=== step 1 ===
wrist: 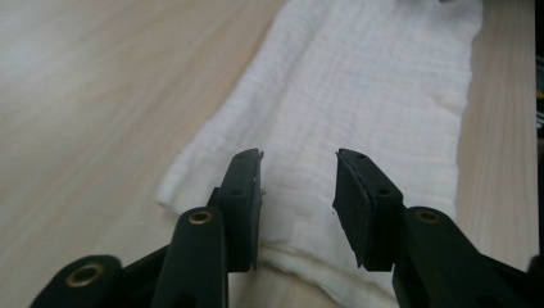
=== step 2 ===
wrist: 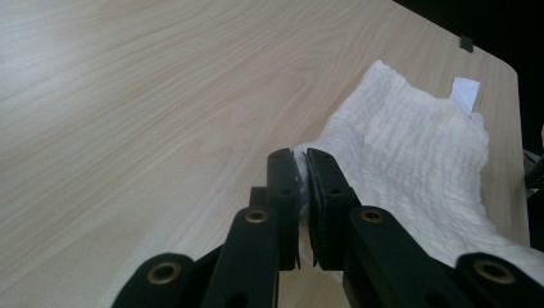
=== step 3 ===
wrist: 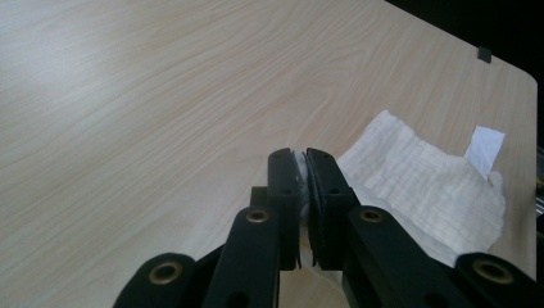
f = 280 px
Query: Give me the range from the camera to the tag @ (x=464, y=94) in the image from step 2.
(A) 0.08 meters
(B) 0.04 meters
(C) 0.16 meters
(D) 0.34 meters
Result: D
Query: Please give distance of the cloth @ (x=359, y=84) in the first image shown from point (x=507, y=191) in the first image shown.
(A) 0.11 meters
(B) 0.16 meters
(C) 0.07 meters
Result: A
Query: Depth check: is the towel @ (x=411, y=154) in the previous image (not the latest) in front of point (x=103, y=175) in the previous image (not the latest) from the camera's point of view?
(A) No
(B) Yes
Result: A
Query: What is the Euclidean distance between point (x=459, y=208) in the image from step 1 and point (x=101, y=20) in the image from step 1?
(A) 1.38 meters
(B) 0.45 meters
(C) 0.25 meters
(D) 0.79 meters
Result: C
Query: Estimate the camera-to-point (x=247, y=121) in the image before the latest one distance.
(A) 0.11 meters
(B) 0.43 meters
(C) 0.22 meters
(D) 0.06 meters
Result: C
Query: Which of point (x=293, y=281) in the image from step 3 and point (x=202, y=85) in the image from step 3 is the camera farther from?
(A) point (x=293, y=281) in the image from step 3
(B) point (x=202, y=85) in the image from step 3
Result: B
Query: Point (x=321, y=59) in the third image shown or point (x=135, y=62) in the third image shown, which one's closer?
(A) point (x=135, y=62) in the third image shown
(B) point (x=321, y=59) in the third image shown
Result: A
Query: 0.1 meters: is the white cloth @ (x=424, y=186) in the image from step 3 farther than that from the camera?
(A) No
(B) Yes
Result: B
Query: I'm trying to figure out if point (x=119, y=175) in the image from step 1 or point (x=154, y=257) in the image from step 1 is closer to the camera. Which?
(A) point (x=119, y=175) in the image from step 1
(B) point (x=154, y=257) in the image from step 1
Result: B
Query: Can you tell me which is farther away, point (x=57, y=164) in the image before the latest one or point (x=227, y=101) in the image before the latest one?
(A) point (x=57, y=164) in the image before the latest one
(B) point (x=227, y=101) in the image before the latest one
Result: B
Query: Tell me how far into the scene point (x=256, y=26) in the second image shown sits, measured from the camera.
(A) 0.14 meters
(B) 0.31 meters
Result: B
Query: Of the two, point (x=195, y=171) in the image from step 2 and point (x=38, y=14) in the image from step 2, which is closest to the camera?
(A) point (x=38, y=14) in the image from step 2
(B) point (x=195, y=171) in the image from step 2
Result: B
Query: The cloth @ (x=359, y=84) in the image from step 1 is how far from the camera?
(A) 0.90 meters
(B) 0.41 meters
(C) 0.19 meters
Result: C
